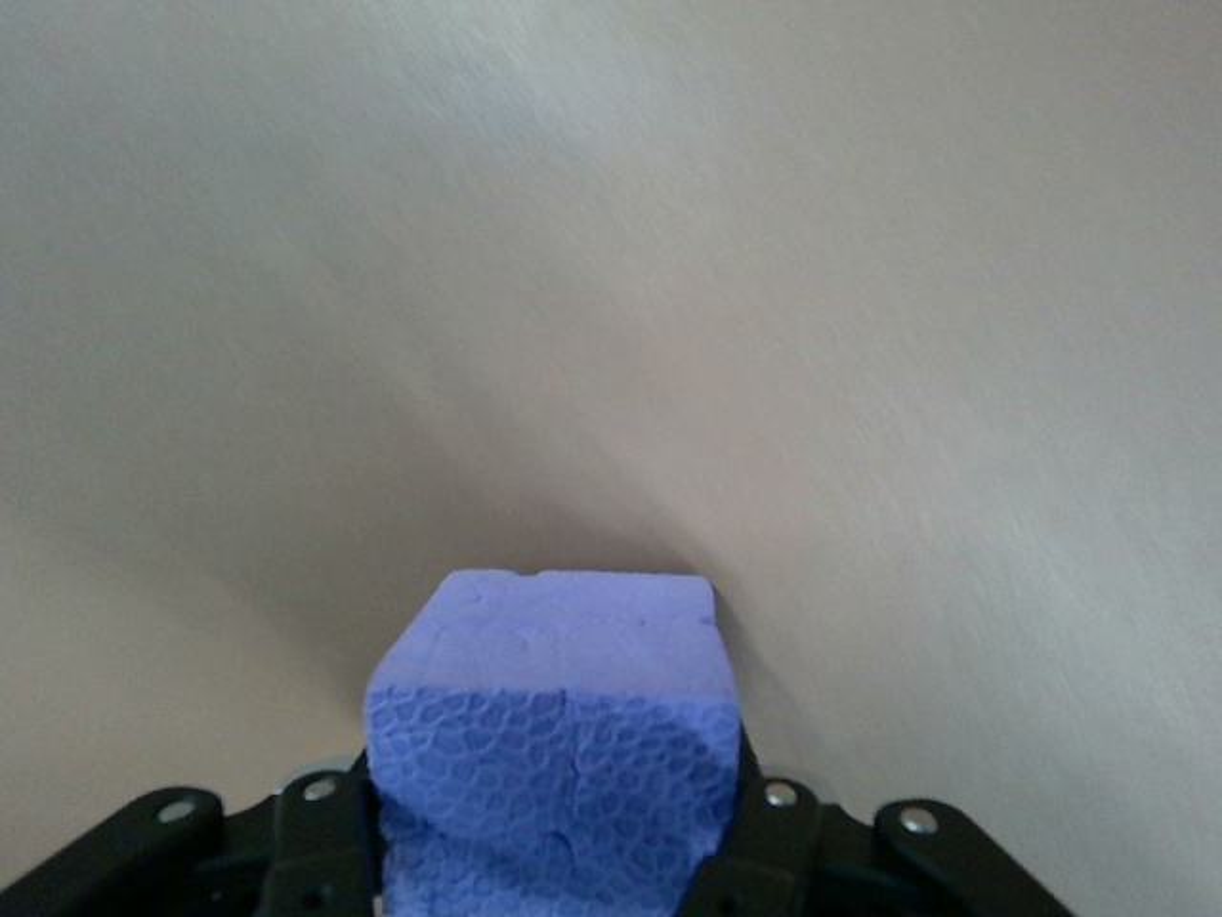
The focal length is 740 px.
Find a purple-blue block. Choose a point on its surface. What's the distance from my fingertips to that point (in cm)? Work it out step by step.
Where the fingertips would meet: pixel (570, 746), depth ≈ 16.4 cm
Purple-blue block: pixel (554, 711), depth ≈ 11.4 cm
Ahead = object depth - fingertip depth = 11.4 - 16.4 = -5.0 cm
Right of the fingertips ≈ 0.1 cm
Down from the fingertips ≈ -2.4 cm
Straight-line distance = √(ahead² + right² + down²) = √((-5.0)² + 0.1² + (-2.4)²) = 5.5 cm
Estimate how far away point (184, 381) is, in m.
0.17
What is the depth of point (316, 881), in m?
0.09
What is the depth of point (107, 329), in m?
0.17
